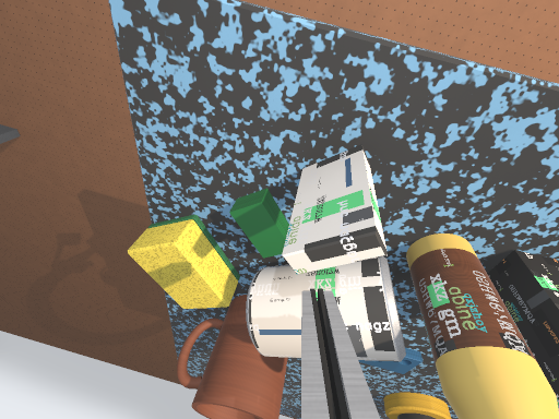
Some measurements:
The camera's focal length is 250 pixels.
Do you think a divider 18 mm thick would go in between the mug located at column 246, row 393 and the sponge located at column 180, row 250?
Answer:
Yes
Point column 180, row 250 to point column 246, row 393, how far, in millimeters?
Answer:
134
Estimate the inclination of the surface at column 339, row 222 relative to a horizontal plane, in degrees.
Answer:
90
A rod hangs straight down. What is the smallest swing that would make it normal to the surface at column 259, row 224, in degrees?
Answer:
0
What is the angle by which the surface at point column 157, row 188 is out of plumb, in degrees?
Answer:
90
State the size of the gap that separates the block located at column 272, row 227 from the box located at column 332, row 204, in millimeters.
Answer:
32
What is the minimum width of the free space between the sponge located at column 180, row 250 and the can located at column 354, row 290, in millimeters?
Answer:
36
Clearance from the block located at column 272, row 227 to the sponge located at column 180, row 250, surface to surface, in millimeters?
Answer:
45
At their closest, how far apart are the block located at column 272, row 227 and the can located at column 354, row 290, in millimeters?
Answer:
12
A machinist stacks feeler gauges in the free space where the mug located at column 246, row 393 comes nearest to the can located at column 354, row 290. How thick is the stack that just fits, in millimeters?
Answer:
17
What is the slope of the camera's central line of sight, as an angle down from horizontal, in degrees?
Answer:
50
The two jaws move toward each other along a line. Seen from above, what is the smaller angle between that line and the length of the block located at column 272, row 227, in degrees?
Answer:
64
